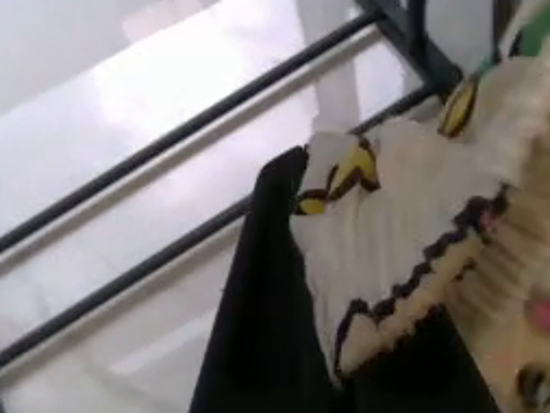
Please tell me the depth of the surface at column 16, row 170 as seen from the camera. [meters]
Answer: 0.964
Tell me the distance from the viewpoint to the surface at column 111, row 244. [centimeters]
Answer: 90.1
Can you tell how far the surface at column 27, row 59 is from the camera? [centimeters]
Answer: 103.4
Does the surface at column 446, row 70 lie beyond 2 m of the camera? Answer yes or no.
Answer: No
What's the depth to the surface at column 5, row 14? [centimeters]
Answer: 107.6
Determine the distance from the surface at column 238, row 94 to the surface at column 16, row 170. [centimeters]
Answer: 32.4
